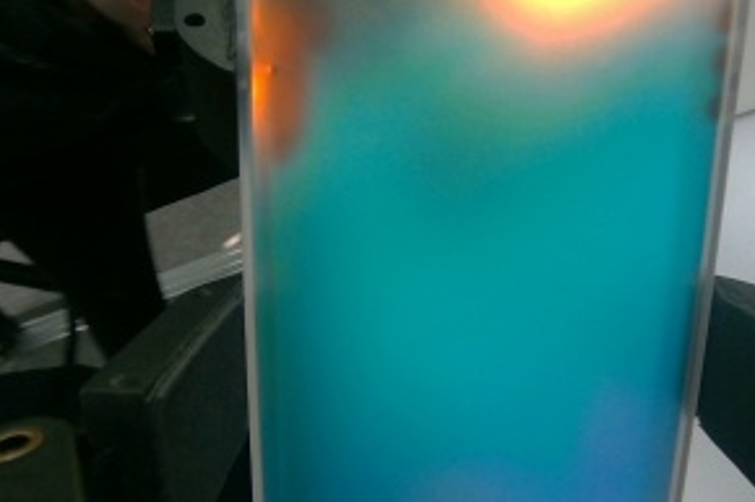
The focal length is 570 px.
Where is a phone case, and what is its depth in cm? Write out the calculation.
Location: (482, 295)
Edges: (246, 280), (709, 280)
Size in the image = 709 - 246 = 463 px
Real size ≈ 6.6 cm
Distance from the camera = focal length · real size / size in the image = 570 · 6.6 / 463 = 8.1 cm
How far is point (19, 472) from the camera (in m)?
0.059
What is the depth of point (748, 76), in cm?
32.8
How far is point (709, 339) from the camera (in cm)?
8.7
